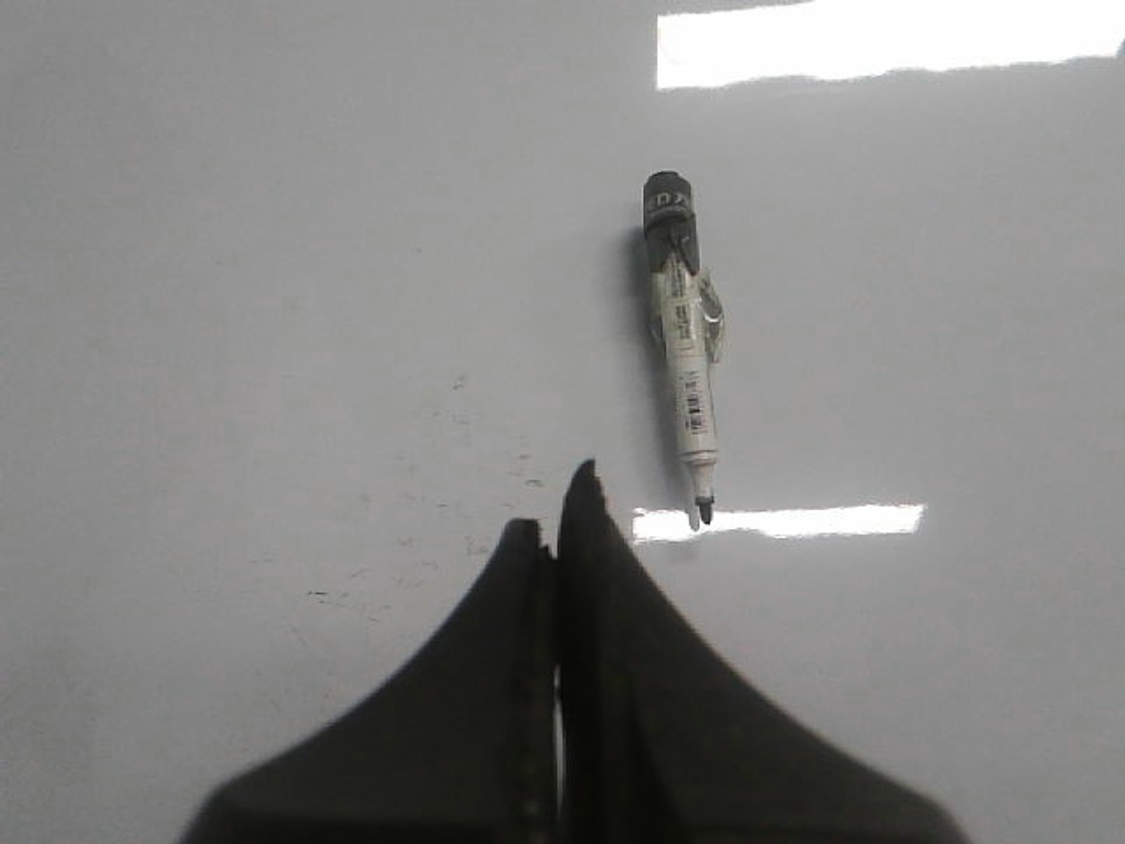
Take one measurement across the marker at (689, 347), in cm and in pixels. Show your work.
Real size ≈ 13.3 cm
Edge pixels: (676, 174), (702, 519)
Size in pixels = √((702 - 676)² + (519 - 174)²) = 346 px
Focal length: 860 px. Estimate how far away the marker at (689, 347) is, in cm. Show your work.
Distance = focal length · real size / size in pixels = 860 · 13.3 / 346 = 33.1 cm
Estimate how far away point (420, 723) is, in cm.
7.1
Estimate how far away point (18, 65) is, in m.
0.377
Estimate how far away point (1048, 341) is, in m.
0.347
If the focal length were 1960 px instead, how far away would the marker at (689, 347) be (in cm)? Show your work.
Distance = focal length · real size / size in pixels = 1960 · 13.3 / 346 = 75.3 cm
